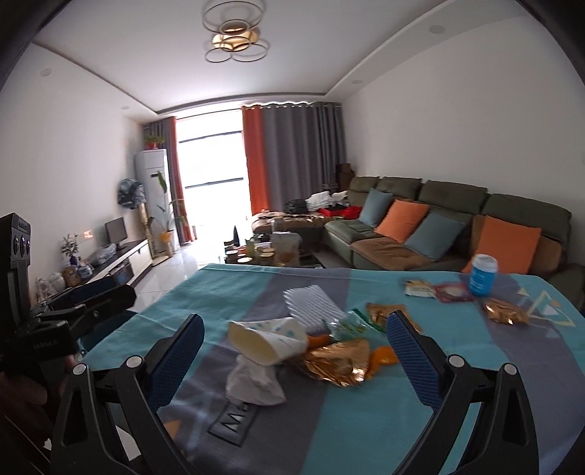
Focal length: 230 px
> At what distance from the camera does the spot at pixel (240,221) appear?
Around 4.01 m.
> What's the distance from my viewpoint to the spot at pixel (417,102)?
I'd estimate 1.72 m.
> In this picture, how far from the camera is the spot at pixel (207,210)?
Close to 3.86 m.
